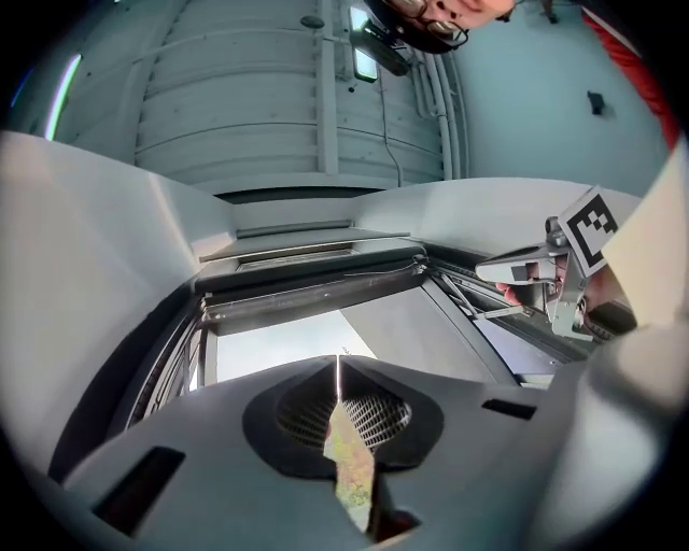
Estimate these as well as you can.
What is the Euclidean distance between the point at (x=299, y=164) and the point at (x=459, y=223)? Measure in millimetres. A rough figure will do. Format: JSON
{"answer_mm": 1270}
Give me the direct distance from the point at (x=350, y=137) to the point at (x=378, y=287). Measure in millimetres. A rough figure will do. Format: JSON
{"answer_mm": 1472}
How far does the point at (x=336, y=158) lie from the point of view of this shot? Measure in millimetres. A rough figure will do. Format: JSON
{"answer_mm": 1084}
